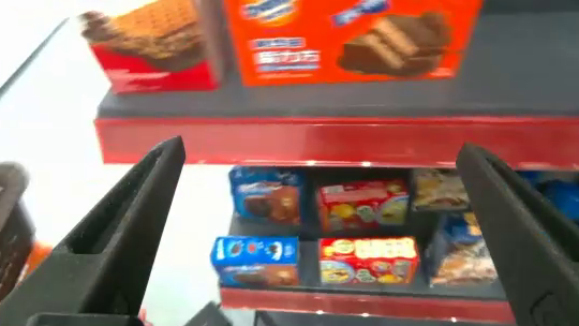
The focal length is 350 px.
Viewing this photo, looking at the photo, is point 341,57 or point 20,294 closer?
point 20,294

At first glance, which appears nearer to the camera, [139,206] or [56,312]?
[56,312]

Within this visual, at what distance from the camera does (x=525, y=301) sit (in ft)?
0.283

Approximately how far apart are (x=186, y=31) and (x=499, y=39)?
0.869 ft

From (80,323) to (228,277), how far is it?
1.720ft

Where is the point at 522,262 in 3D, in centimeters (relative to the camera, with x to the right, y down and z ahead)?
(5.8, 2.5, 8.8)

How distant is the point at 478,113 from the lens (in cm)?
25.7

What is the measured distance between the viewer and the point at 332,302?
57.7cm

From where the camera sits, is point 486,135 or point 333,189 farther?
point 333,189

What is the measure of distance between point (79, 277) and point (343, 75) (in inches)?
9.51

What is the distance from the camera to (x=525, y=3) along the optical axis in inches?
13.77

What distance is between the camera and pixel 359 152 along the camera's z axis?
10.70 inches

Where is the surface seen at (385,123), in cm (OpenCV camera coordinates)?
(6.9, -2.8, 26.0)

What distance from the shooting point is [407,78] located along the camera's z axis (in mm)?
281

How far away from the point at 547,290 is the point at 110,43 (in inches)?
11.54

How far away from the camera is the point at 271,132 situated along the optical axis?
0.271m

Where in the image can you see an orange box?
(352, 28)

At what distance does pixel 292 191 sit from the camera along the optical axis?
1.890ft
